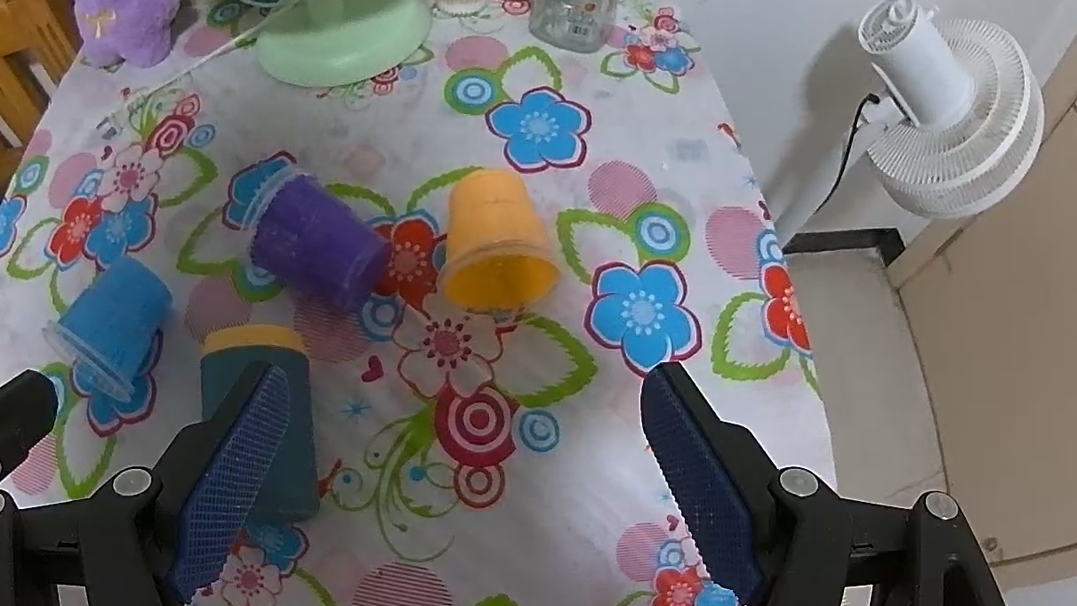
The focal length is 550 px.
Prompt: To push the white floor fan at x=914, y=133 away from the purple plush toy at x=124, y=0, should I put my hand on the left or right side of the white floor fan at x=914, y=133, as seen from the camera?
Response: left

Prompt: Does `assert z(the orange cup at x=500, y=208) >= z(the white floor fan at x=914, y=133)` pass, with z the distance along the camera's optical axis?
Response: no

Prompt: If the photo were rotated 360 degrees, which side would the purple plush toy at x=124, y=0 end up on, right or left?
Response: left

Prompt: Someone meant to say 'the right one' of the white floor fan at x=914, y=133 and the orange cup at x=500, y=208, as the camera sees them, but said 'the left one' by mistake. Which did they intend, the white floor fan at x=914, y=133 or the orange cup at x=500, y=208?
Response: the white floor fan

